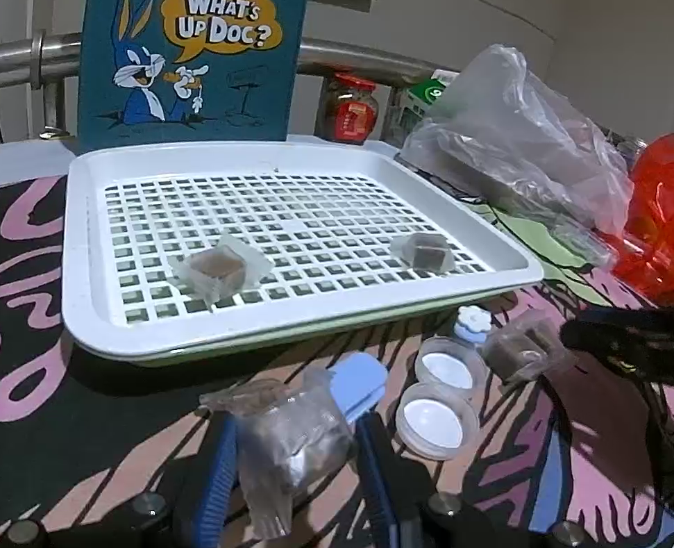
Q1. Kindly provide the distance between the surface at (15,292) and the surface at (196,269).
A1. Approximately 11.8 cm.

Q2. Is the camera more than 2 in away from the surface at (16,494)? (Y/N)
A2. Y

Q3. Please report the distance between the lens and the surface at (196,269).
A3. I'd estimate 21.0 cm.

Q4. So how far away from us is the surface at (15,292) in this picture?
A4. Its depth is about 20.0 cm.

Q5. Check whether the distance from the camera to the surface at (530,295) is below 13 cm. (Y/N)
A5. N

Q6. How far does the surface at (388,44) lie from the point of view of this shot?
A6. Maybe 176.0 cm.

